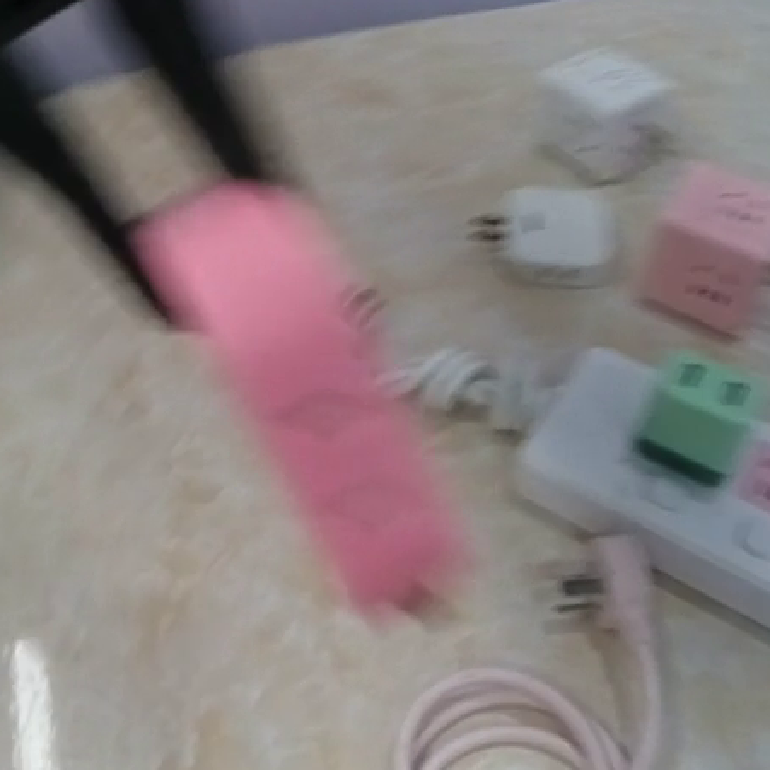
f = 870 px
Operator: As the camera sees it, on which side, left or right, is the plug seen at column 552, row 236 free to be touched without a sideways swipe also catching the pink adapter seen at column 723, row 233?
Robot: left
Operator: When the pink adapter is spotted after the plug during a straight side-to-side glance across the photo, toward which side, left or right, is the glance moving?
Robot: right
